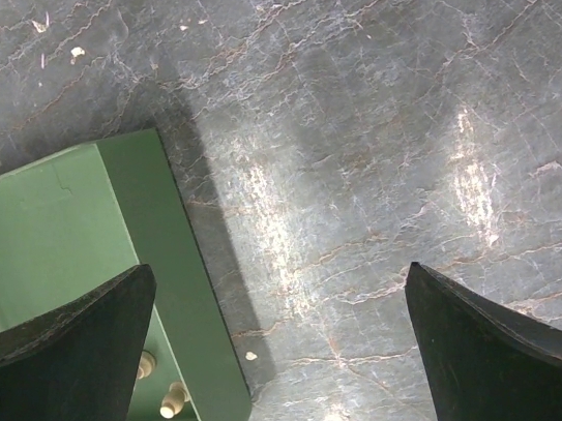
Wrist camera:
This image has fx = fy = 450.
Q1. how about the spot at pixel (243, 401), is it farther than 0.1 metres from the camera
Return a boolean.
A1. True

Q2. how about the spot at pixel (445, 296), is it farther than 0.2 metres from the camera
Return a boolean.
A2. False

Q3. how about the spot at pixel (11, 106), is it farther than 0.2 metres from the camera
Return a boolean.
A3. True

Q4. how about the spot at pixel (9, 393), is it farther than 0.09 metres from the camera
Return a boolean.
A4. False

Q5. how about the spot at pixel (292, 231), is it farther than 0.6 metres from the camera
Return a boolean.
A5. False

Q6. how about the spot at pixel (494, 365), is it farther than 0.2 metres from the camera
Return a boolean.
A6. False

